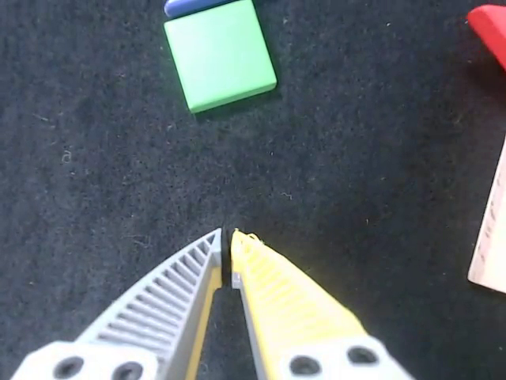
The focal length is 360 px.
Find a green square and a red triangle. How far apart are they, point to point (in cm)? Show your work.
Green square: at (219, 55), depth ≈ 15.0 cm
Red triangle: at (489, 32), depth ≈ 14.6 cm
Difference across the image ≈ 11.1 cm
Depth difference = 15.0 − 14.6 = 0.4 cm
Total distance = √(difference across the image² + depth difference²) = √(11.1² + 0.4²) = 11.1 cm
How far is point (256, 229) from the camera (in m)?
0.156
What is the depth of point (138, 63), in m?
0.163
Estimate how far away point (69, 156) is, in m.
0.162
